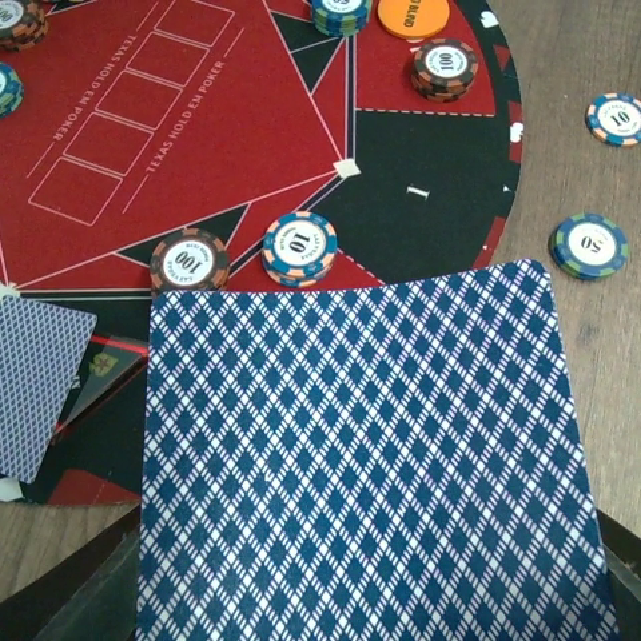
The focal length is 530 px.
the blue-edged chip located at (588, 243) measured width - 0.041 m
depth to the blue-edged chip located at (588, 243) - 0.292 m
